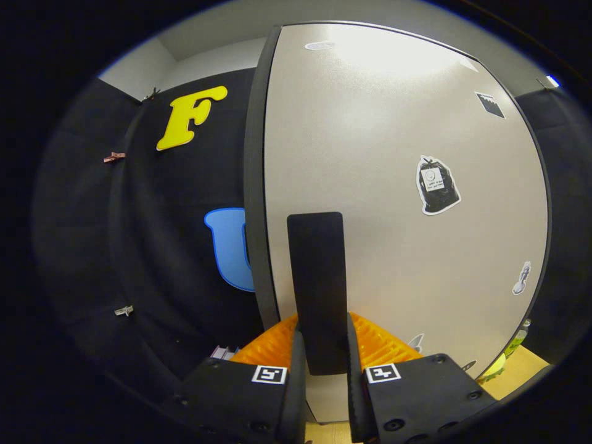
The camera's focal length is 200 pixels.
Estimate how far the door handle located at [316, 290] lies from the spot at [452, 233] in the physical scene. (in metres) 0.116 m
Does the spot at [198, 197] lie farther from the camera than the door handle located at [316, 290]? yes
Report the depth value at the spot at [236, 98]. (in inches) 23.1 in
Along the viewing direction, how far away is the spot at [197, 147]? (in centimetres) 57.6 cm
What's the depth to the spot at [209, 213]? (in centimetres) 56.1 cm
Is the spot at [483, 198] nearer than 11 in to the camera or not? yes
